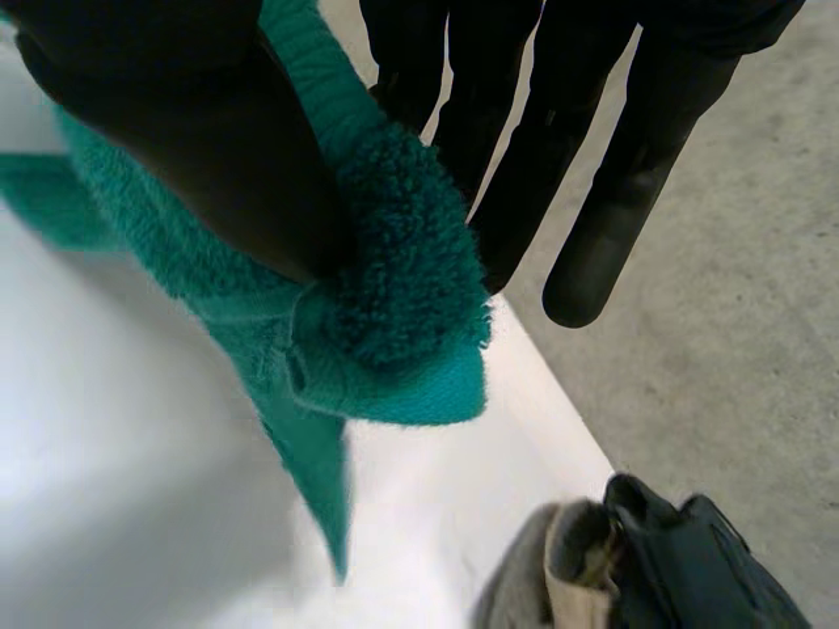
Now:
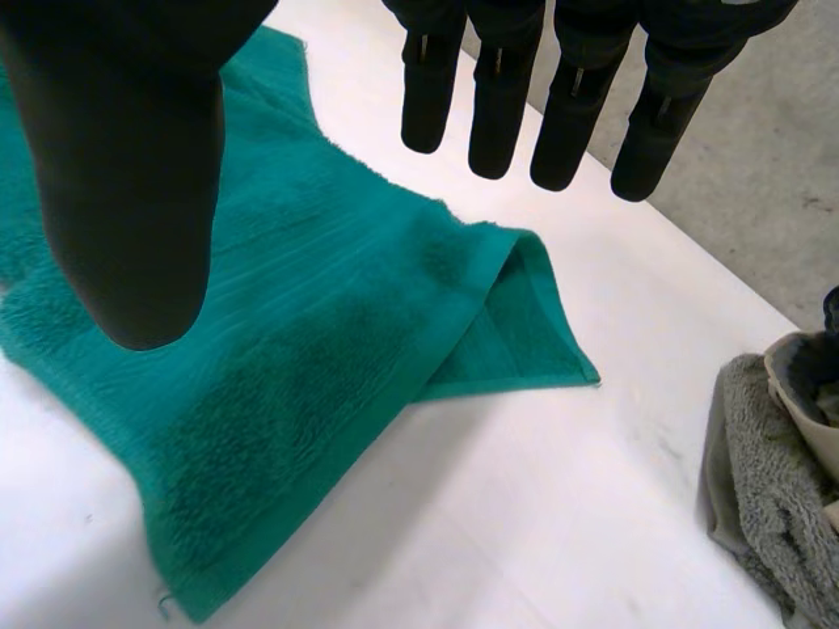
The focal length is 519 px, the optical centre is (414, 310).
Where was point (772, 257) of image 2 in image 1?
[616, 424]
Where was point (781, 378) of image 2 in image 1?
[560, 532]
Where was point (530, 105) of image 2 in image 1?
hidden
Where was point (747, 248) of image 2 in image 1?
[601, 411]
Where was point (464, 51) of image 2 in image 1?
hidden
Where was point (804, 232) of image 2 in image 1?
[641, 412]
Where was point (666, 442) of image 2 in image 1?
[467, 560]
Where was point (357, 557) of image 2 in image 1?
[212, 599]
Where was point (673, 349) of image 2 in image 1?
[504, 486]
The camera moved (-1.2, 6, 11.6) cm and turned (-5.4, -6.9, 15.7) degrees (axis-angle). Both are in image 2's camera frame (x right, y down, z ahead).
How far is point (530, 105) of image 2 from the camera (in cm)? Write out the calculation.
Same point in image 1: hidden, so can't triangulate
Depth ≈ 66.4 cm
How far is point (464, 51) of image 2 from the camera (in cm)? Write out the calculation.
Same point in image 1: hidden, so can't triangulate
Depth ≈ 68.8 cm
